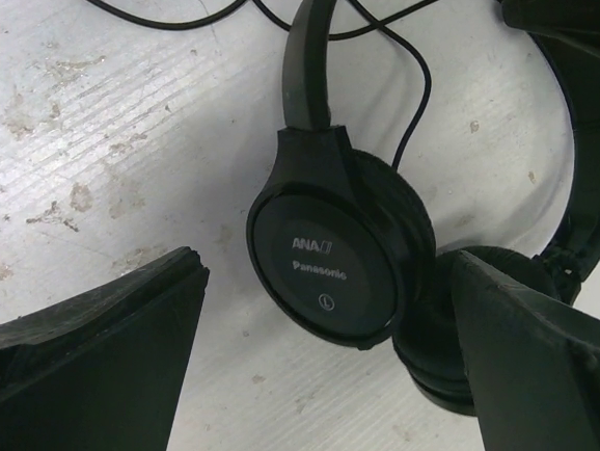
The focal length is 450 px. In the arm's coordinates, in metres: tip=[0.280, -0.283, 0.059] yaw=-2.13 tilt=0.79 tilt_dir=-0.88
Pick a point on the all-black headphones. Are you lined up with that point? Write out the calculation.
All-black headphones: at (352, 271)
Spot straight below the gripper: (323, 258)
Gap right in the picture ≈ 0.008 m
Gap up in the picture ≈ -0.003 m
Picture right, in the arm's axes = (cos(yaw), sin(yaw)) = (cos(-2.13), sin(-2.13)) = (-0.531, -0.848)
Picture up, in the arm's axes = (-sin(yaw), cos(yaw)) = (0.848, -0.531)
Move = gap right × picture right + gap up × picture up = 0.008 × (-0.531, -0.848) + (-0.003) × (0.848, -0.531) = (-0.007, -0.005) m
Target = tip + move = (0.280, -0.283) + (-0.007, -0.005) = (0.273, -0.288) m
Distance to move = √((-0.007)² + (-0.005)²) = 0.009 m
Lined up (within 0.02 m)? 0.009 < 0.02, so yes
